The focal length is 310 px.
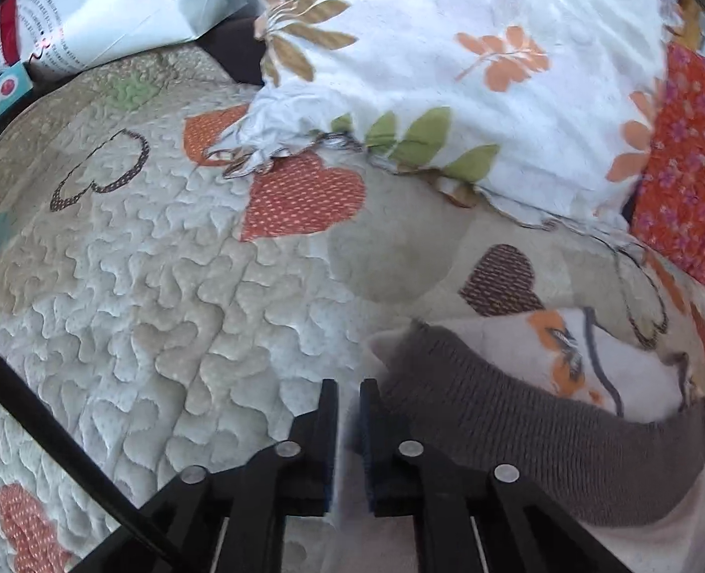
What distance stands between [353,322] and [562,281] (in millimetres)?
173

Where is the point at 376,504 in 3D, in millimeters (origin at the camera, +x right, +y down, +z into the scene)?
(6, 52, 61)

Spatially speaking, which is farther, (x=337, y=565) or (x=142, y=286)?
(x=142, y=286)

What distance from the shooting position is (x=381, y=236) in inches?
7.84

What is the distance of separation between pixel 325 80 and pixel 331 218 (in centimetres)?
12.3

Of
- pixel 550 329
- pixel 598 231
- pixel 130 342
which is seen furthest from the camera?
pixel 598 231

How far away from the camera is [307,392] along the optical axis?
0.144 meters

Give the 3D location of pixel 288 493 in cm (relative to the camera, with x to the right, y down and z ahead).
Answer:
(-1.6, 5.0, 6.1)

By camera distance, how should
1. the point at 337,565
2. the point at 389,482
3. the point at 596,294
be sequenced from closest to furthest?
the point at 389,482 < the point at 337,565 < the point at 596,294

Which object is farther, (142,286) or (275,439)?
(142,286)

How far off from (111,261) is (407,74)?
0.813ft

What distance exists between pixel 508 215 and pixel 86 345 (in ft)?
1.026

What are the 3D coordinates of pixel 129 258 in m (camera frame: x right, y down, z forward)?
(-0.143, -0.020, 0.160)

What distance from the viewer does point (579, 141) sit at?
18.2cm

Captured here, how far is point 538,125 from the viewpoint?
184 millimetres

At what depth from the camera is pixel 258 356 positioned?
0.149 meters

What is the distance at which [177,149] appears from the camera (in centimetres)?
21.9

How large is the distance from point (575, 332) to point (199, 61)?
1.770ft

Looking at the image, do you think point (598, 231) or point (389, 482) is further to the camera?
point (598, 231)

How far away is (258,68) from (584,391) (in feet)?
1.531

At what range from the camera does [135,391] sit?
12.0cm

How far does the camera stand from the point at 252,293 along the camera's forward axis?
0.545 ft

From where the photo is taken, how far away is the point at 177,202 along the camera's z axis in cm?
19.0
